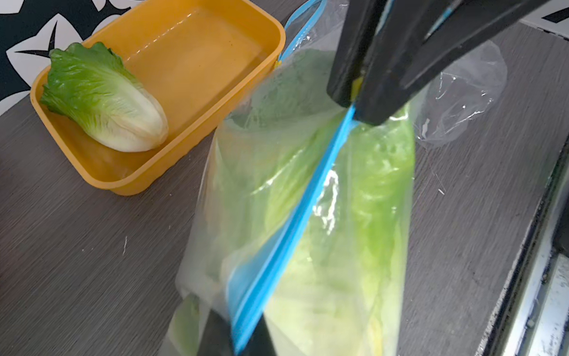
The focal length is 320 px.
Prompt: In this image, which is closer: the spot at (59,32) or the spot at (112,183)?
Response: the spot at (112,183)

Prompt: Estimate the distance that separates the spot at (199,40) and the spot at (25,73). I need it in centimeters.
Response: 30.7cm

Prompt: What's the camera's distance to the spot at (463,33) in centimeters?
Response: 11.4cm

Prompt: I want to know how far the spot at (429,303) is from the camera. I need it in centimeters.
Response: 41.5cm

